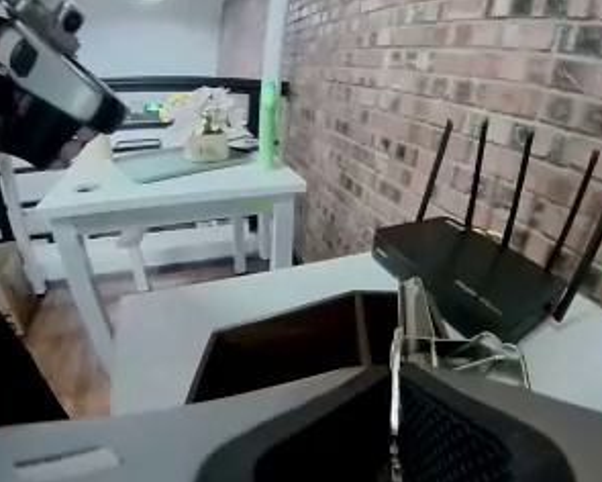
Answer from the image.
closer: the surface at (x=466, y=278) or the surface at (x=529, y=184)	the surface at (x=466, y=278)
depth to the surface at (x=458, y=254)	38.9 cm
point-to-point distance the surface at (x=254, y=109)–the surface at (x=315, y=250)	79.9 cm
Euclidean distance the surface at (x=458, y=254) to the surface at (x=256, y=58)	246.7 cm
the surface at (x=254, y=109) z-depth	157.9 cm
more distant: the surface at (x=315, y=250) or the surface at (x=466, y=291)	the surface at (x=315, y=250)
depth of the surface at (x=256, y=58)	228.8 cm
